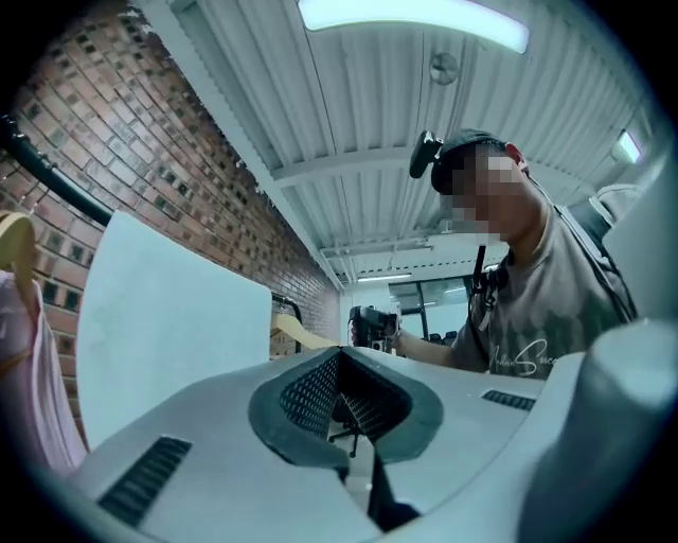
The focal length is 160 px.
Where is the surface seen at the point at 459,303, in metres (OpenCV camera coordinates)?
(3.530, 0.982, 3.902)

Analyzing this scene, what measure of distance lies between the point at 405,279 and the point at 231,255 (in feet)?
13.98

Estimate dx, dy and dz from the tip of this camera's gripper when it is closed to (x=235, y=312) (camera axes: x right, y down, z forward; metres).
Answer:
(-0.235, 0.043, 0.213)

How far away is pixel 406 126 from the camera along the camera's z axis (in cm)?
103.5

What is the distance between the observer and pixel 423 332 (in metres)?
3.84

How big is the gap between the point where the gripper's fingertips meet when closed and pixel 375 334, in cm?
29.7

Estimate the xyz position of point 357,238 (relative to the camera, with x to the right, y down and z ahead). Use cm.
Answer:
(36.7, -54.7, 272.5)

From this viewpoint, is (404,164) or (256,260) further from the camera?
(404,164)

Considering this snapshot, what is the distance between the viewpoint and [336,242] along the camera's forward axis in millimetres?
2700

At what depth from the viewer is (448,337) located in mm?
3530

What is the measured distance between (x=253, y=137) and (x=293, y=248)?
115.0 centimetres

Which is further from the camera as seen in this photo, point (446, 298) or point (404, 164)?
point (446, 298)

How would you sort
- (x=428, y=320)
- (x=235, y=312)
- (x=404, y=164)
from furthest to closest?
(x=428, y=320) → (x=404, y=164) → (x=235, y=312)

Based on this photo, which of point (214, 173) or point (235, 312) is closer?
point (235, 312)

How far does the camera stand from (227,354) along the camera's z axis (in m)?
0.28

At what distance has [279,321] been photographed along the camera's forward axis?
20.23 inches

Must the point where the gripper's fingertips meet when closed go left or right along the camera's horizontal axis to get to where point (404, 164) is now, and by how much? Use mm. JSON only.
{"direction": "right", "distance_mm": 599}

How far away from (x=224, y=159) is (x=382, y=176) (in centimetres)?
149.2

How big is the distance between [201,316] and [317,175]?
146.7cm

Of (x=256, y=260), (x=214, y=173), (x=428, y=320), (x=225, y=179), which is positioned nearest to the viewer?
(x=214, y=173)

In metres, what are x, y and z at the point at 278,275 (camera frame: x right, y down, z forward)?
(-0.490, 0.046, 1.306)

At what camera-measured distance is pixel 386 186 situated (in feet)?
5.57

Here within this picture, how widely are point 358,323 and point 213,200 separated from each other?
34.99 inches

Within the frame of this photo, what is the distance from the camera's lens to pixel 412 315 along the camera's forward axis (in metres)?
4.03

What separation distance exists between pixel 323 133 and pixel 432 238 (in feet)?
6.49

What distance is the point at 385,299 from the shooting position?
3.99 metres

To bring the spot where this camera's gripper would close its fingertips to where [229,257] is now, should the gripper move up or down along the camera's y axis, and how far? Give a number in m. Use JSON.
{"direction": "up", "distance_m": 0.122}
